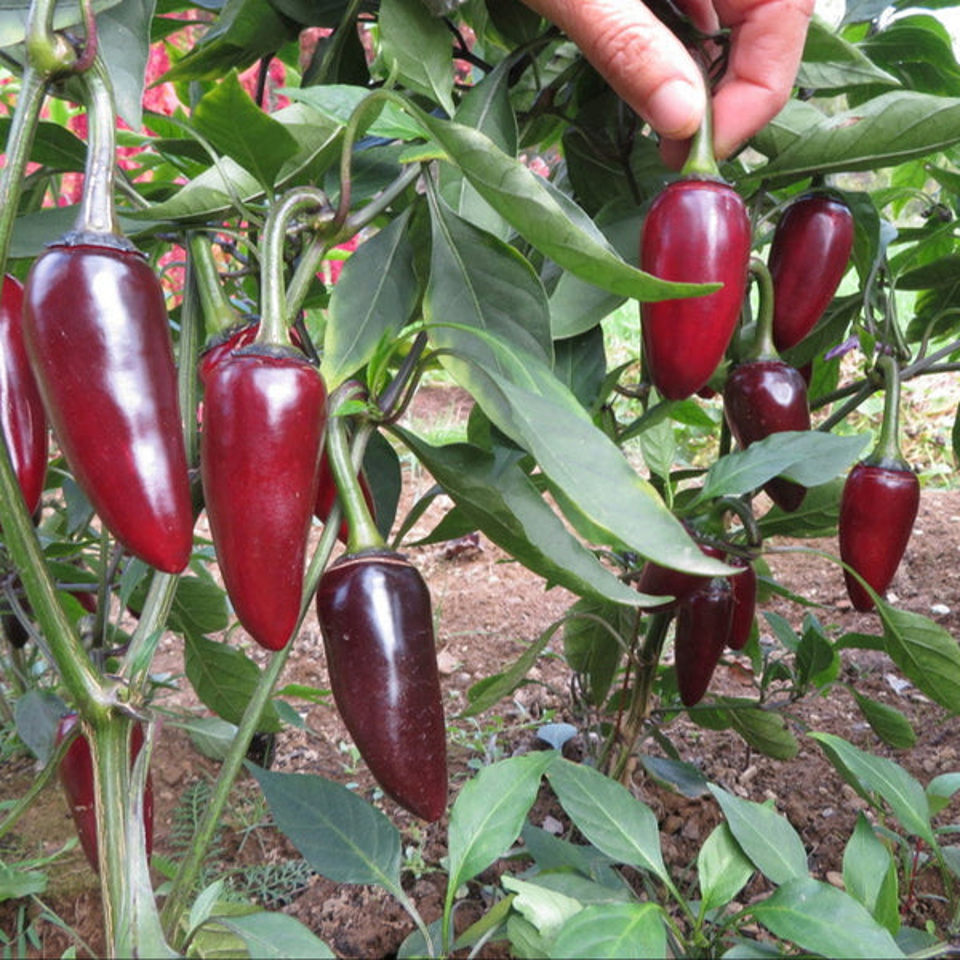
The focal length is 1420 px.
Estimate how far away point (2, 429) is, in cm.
35.3
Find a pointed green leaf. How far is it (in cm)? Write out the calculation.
Position in the image: (516, 517)
Edge pixels: (397, 428), (634, 604)
Span in pixels = sqrt((634 - 397)^2 + (604 - 428)^2) = 295 px
Actual span: about 8.1 cm
Distance from the camera = focal length * actual span / span in pixels = 1420 * 8.1 / 295 = 39.0 cm
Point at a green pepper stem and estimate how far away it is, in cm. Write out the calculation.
Position in the image: (100, 156)
Edge pixels: (100, 58), (100, 234)
Span in pixels = 234 - 58 = 176 px
Actual span: about 4.2 cm
Distance from the camera = focal length * actual span / span in pixels = 1420 * 4.2 / 176 = 33.9 cm
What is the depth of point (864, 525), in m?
0.54
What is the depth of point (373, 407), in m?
0.40
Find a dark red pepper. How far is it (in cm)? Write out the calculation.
Position in the image: (111, 368)
Edge pixels: (87, 76), (154, 565)
Span in pixels = sqrt((154 - 87)^2 + (565 - 76)^2) = 494 px
Actual span: about 11.8 cm
Distance from the camera = focal length * actual span / span in pixels = 1420 * 11.8 / 494 = 33.9 cm
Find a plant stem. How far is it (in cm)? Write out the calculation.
Position in the image: (640, 692)
Edge pixels: (618, 780), (663, 613)
Span in pixels = sqrt((663 - 618)^2 + (780 - 613)^2) = 173 px
Actual span: about 7.0 cm
Distance from the camera = focal length * actual span / span in pixels = 1420 * 7.0 / 173 = 57.5 cm
